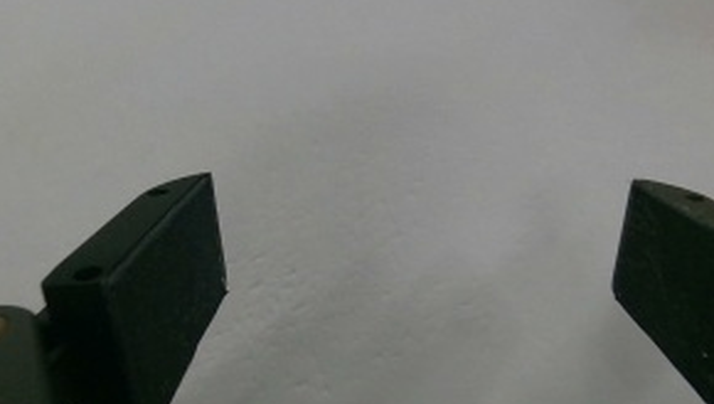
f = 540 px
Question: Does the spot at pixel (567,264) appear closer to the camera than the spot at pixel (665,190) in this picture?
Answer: nope

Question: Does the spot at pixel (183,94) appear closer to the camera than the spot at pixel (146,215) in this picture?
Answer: nope

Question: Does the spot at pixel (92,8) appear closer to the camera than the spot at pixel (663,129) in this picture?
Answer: nope

